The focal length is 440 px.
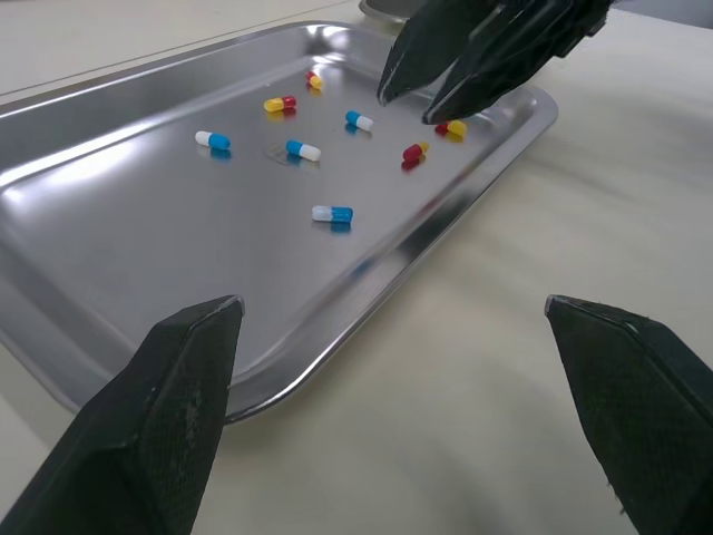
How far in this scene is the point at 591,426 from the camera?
0.084m

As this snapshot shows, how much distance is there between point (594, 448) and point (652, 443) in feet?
0.053

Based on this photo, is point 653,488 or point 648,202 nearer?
point 653,488

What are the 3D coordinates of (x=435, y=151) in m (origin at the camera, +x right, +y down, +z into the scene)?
(0.045, -0.070, 0.262)

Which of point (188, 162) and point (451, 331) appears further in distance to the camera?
point (188, 162)

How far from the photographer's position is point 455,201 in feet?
0.608

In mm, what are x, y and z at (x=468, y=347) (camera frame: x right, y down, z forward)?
(40, 29, 162)

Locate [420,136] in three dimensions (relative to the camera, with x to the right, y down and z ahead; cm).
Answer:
(3.8, -8.3, 27.4)

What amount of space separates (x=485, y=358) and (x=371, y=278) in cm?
5.2

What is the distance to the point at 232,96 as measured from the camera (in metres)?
0.292

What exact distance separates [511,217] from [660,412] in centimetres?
16.7

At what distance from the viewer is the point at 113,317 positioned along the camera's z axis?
6.15 inches

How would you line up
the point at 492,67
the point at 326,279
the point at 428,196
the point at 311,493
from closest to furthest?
the point at 311,493, the point at 492,67, the point at 326,279, the point at 428,196

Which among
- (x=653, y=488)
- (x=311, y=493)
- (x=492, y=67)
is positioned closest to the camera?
(x=653, y=488)

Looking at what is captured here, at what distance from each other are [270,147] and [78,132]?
0.328ft

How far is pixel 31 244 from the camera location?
17.8 cm

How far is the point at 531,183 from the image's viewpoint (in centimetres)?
24.8

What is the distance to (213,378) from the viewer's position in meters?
0.081

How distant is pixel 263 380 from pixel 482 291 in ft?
0.342

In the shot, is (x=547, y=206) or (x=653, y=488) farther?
(x=547, y=206)

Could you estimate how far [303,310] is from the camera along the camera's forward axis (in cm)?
16.6

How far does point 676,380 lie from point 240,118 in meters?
0.264

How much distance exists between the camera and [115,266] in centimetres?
17.4
